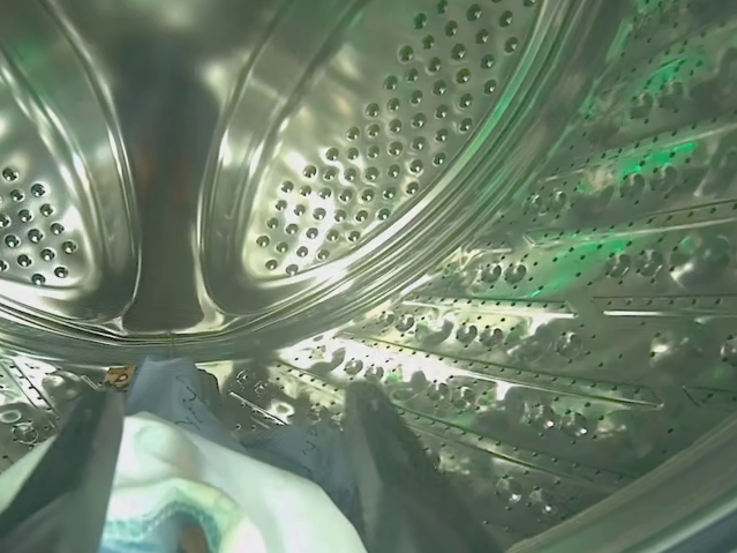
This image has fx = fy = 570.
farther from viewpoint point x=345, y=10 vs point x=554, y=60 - Point x=554, y=60.
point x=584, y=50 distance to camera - 37.5 centimeters.
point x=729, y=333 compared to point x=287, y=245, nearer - Point x=729, y=333.
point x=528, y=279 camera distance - 37.2 centimeters.
